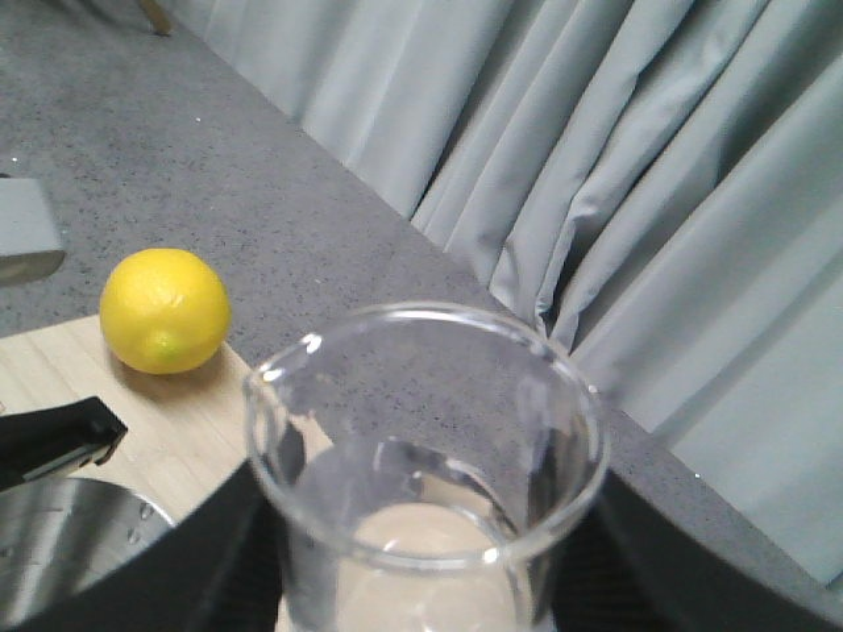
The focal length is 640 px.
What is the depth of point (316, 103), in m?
0.779
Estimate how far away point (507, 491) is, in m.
0.147
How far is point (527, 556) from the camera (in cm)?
8.5
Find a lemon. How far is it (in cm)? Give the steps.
Position in the image: (165, 310)
Edge pixels: (165, 249), (165, 373)
Size in pixels = 373 - 249 = 124 px
Real size ≈ 6.8 cm
Distance = focal length * real size / size in pixels = 640 * 6.8 / 124 = 35.1 cm
